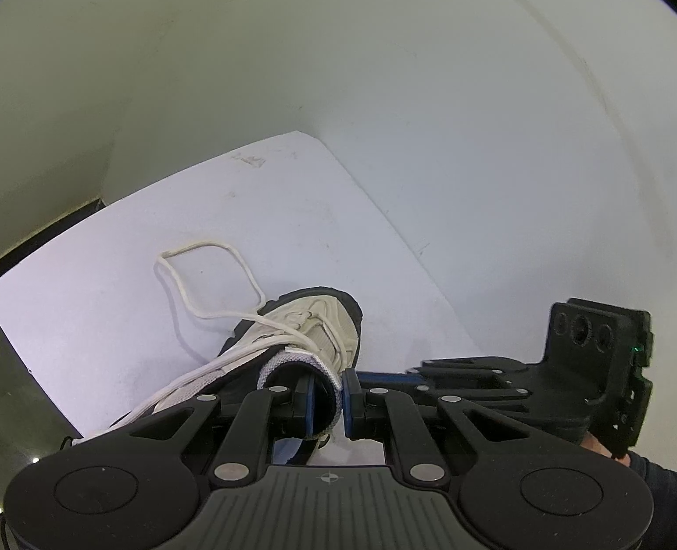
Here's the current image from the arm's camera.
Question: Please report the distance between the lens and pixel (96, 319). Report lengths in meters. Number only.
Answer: 0.182

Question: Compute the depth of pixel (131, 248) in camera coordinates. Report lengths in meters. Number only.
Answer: 0.223

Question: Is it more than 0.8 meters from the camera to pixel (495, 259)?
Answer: nope

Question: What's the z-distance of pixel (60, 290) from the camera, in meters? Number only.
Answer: 0.169

